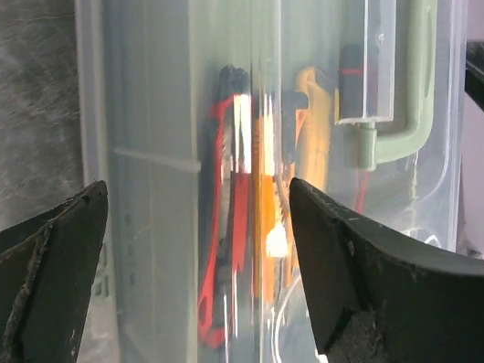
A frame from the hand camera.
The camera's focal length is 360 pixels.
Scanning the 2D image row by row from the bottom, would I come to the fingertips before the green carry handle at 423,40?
Yes
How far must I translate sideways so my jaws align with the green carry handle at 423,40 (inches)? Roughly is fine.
Right 5 inches
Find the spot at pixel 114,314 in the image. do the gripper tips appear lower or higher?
Higher
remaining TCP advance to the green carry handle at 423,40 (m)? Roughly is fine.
About 0.09 meters
